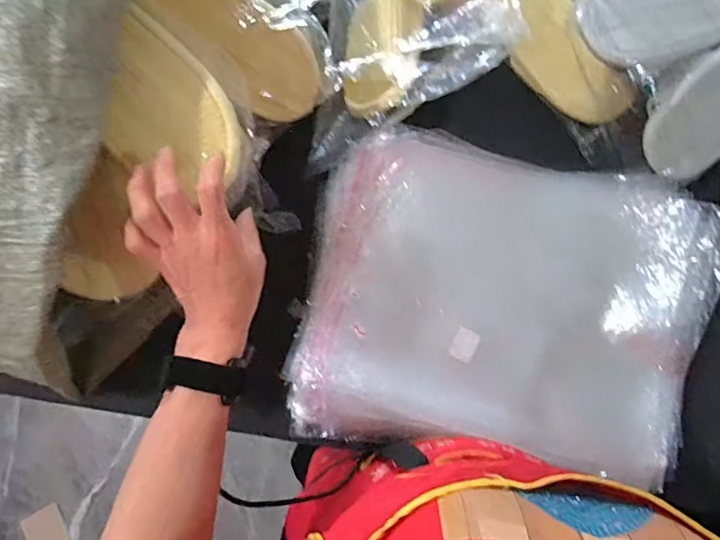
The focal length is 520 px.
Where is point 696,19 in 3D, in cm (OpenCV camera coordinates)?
(39.4, -29.3, 59.3)

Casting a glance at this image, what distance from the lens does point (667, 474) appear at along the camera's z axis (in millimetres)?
518

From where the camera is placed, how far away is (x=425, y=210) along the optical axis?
59.9 cm

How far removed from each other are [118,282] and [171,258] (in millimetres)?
98

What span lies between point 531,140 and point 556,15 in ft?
0.494

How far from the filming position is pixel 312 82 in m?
0.573

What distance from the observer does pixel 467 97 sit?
2.244 feet

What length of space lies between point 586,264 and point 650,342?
106mm

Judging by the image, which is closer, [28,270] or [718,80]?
[28,270]

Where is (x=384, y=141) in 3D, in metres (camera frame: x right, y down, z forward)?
(0.029, -0.146, 0.591)

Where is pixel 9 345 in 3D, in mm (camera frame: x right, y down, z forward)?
(-258, 55, 401)

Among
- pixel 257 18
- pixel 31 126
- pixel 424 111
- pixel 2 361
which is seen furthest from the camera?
pixel 424 111

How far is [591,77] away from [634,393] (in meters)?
0.383

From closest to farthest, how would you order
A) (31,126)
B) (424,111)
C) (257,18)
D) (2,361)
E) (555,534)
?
(555,534) → (31,126) → (2,361) → (257,18) → (424,111)

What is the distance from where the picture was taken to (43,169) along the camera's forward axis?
0.377 m

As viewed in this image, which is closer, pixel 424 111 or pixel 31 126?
pixel 31 126

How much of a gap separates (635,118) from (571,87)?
91 mm

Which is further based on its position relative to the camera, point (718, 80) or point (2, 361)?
point (718, 80)

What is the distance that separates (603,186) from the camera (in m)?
0.588

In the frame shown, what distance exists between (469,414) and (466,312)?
11.0 cm

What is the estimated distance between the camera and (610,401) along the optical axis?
55.1 centimetres

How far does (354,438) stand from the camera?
1.874 feet

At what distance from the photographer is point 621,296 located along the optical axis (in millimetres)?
568
